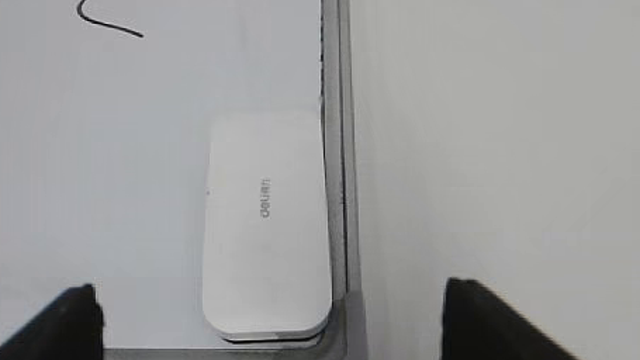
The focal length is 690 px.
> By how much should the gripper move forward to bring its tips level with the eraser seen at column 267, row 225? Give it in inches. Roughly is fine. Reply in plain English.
The approach-axis offset between the TCP and the eraser seen at column 267, row 225 is 8 in.
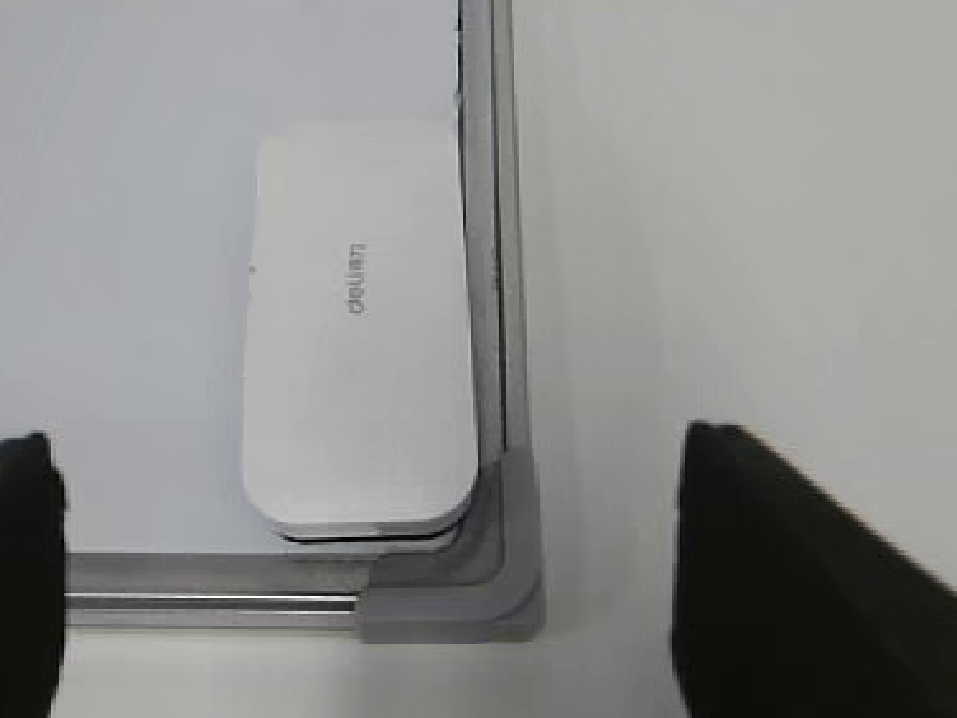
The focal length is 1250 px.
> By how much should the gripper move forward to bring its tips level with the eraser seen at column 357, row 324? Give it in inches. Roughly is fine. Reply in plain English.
The approach-axis offset between the TCP and the eraser seen at column 357, row 324 is 8 in.
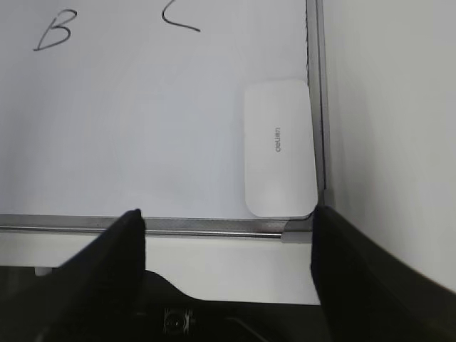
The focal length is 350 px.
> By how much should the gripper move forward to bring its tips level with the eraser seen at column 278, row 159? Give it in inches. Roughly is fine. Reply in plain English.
The approach-axis offset between the TCP and the eraser seen at column 278, row 159 is 7 in.
